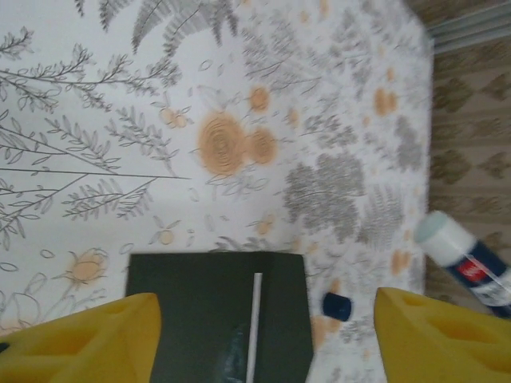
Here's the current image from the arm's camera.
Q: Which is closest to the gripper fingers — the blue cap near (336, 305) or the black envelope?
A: black envelope
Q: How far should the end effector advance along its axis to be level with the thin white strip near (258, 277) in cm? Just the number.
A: 13.2
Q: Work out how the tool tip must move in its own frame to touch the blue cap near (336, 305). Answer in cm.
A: 7.8 right, then 17.3 down, then 16.7 forward
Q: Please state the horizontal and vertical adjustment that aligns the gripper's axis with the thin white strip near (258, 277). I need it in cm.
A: 0.2 left, then 10.4 down
